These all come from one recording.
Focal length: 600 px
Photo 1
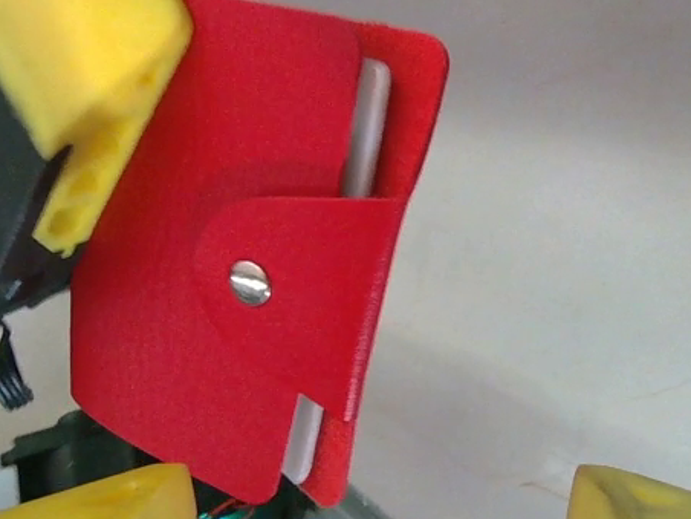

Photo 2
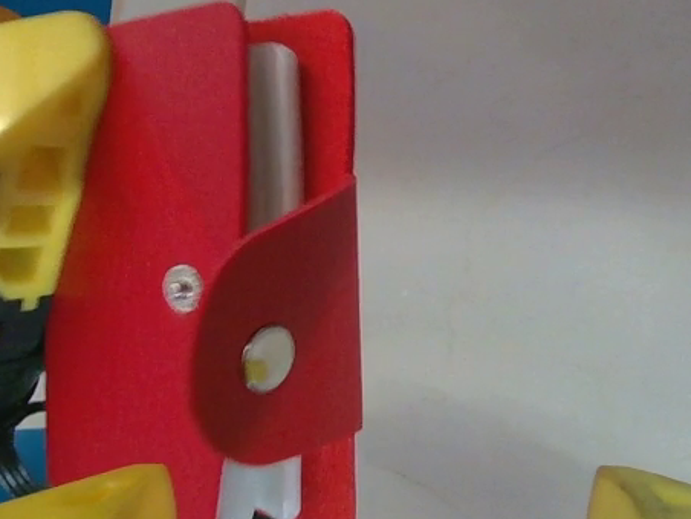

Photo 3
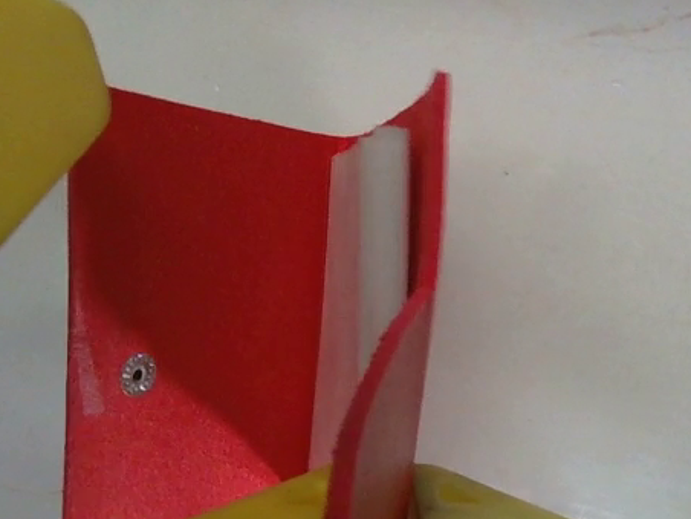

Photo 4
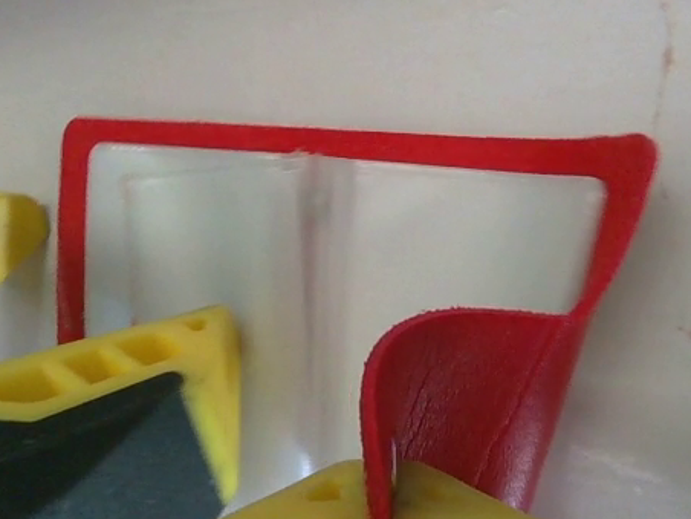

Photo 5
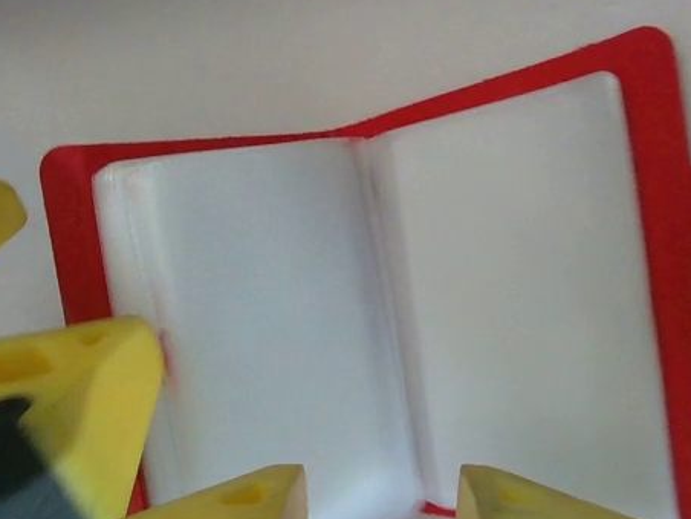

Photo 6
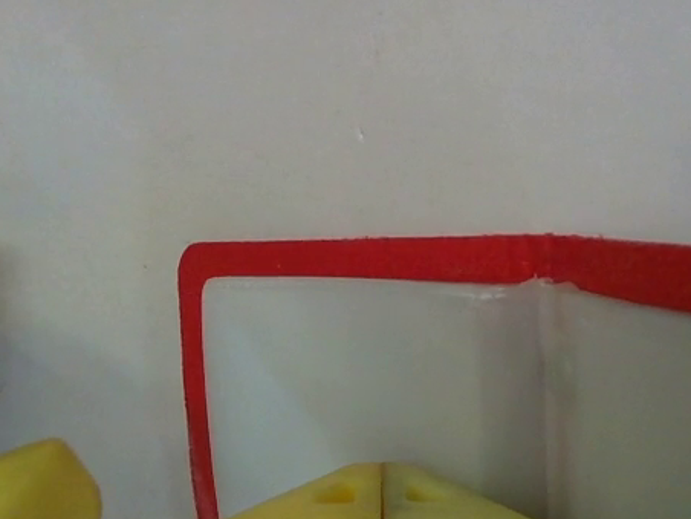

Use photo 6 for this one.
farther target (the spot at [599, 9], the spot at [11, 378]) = The spot at [11, 378]
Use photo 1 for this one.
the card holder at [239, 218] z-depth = 127mm
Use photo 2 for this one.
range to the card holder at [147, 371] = 124mm
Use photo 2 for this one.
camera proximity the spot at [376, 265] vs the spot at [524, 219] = The spot at [524, 219]
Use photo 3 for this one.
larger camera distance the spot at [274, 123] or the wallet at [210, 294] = The spot at [274, 123]
